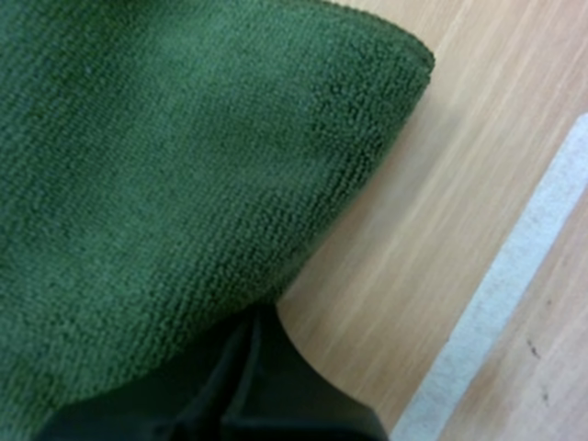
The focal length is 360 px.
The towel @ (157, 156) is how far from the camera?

11.0cm

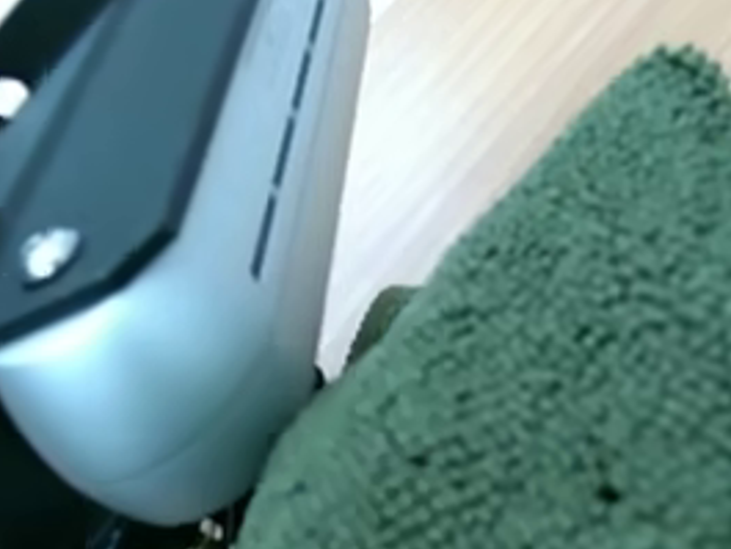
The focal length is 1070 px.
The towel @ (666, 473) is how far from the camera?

6.4cm

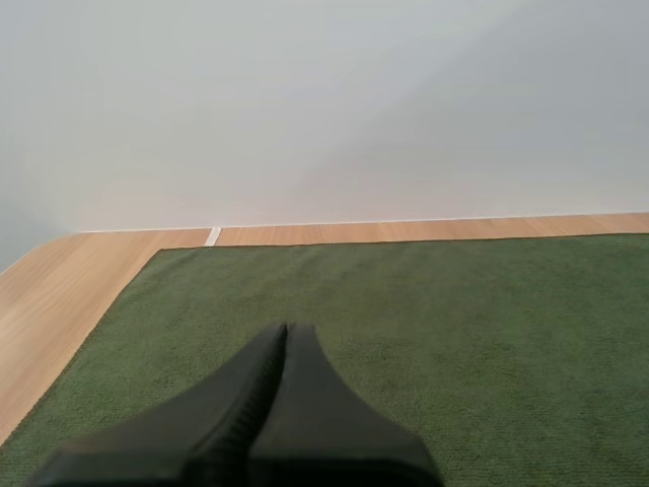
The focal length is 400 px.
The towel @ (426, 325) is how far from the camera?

32.7cm

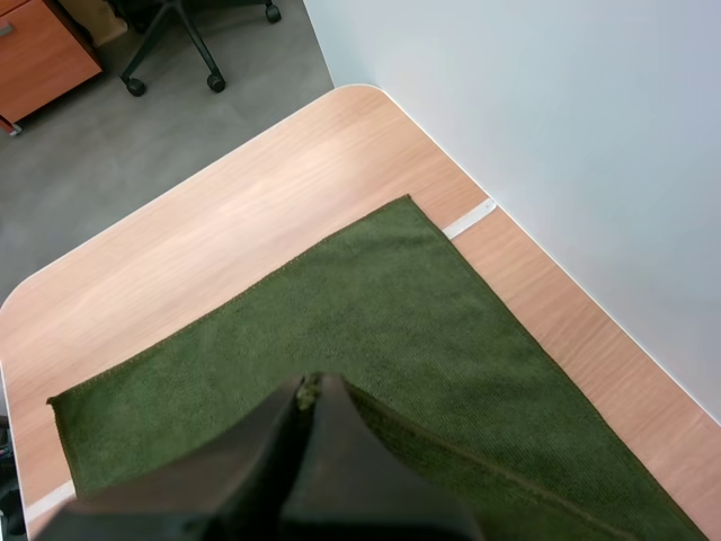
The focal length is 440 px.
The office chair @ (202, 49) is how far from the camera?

158.3cm

